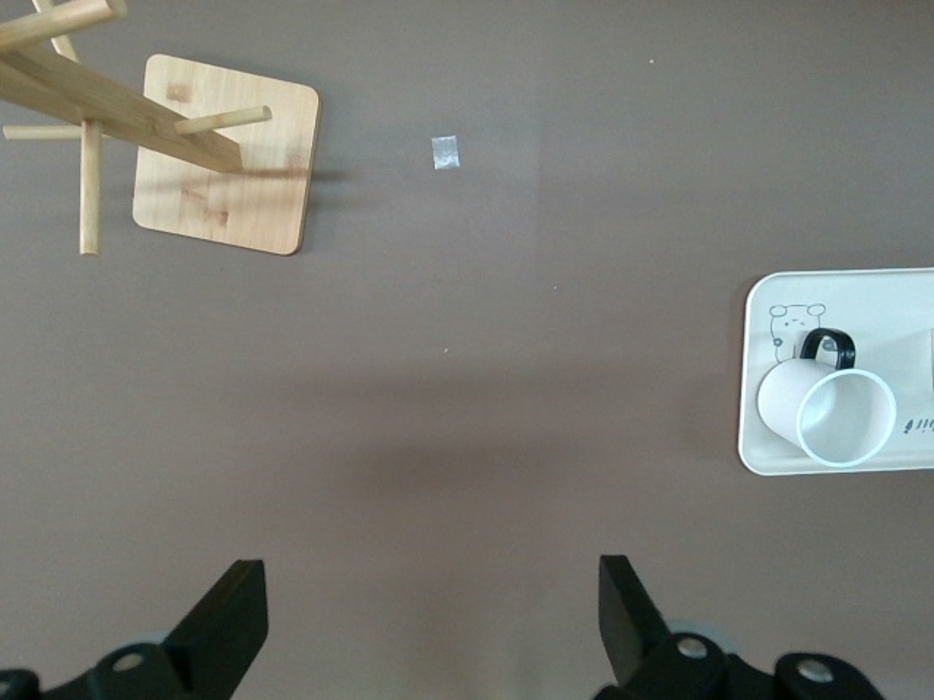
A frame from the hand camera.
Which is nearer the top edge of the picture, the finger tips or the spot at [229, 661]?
the finger tips
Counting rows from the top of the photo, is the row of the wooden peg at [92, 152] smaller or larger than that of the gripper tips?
smaller
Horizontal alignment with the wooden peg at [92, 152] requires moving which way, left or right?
left
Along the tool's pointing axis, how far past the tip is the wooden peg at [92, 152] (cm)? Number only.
17.6
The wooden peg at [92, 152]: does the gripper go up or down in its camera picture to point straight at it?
up
